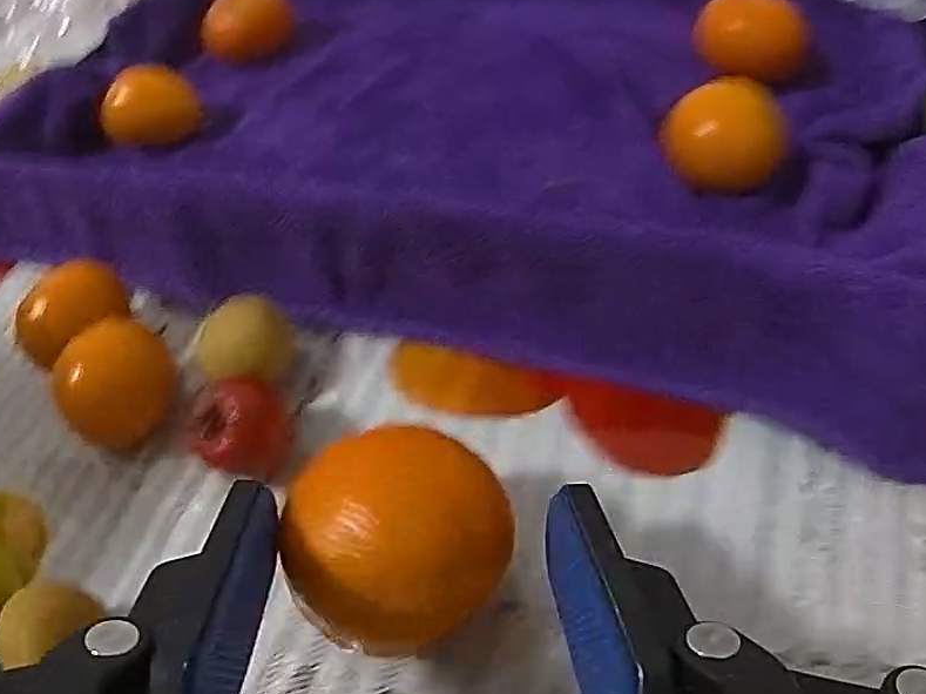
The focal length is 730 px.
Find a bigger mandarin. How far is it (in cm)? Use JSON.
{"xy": [394, 526], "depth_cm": 10.3}
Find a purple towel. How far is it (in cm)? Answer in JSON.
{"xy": [446, 166], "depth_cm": 22.6}
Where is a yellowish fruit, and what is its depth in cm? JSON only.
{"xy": [48, 612], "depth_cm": 12.3}
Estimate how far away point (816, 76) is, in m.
0.223
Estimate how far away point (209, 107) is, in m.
0.286
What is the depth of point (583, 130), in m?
0.224
